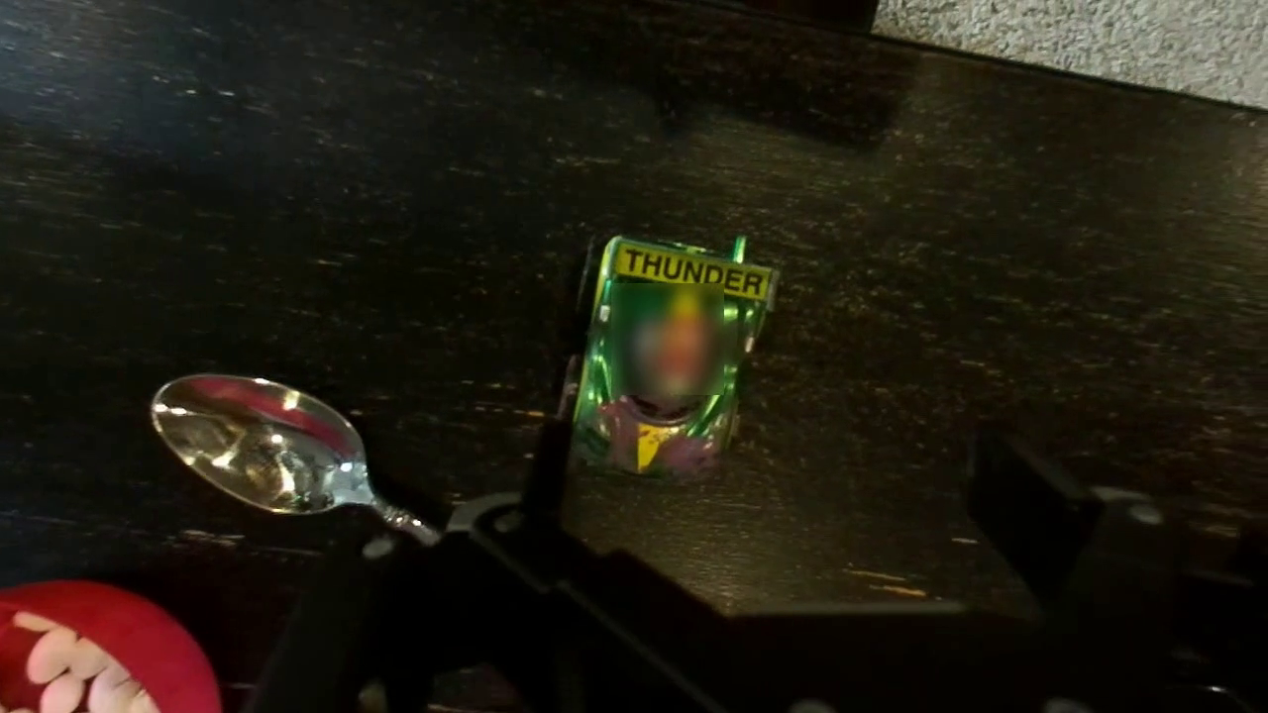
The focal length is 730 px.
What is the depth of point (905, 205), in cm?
26.2
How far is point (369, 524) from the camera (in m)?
0.263
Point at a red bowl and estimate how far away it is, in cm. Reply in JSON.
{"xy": [148, 635], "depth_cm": 23.9}
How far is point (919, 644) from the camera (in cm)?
9.0
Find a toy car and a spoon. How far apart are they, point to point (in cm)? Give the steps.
Toy car: at (660, 436), depth ≈ 23.5 cm
Spoon: at (261, 444), depth ≈ 24.1 cm
Offset across the image ≈ 13.2 cm
Depth offset = 24.1 - 23.5 = 0.6 cm
Total distance = √(offset across the image² + depth offset²) = √(13.2² + 0.6²) = 13.2 cm
